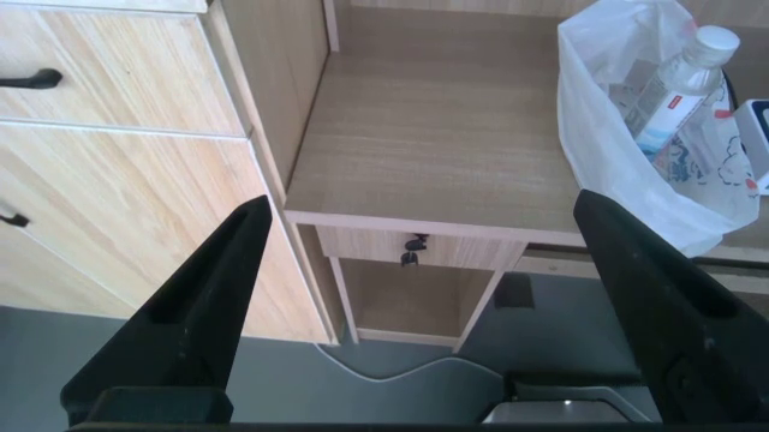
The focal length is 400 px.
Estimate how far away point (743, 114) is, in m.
0.501
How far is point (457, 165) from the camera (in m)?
0.528
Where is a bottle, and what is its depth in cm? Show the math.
Pixel: (687, 77)
Edge pixels: (658, 67), (700, 104)
Size in pixels = √((700 - 658)² + (104 - 67)²) = 56 px
True size ≈ 5.4 cm
Depth = focal length · true size / size in pixels = 400 · 5.4 / 56 = 38.6 cm
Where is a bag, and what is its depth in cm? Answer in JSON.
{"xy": [626, 34], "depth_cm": 55.0}
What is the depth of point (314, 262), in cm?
68.6
